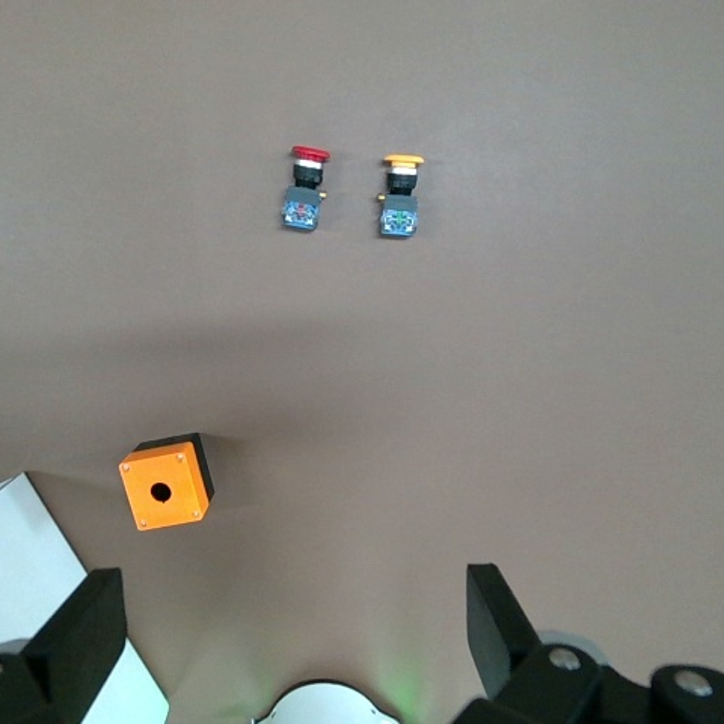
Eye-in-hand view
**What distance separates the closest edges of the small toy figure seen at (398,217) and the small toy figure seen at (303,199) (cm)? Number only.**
5.4

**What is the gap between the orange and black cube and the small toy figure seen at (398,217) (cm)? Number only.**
29.2

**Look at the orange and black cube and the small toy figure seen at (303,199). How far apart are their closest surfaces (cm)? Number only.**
24.2

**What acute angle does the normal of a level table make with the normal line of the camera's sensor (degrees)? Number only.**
12

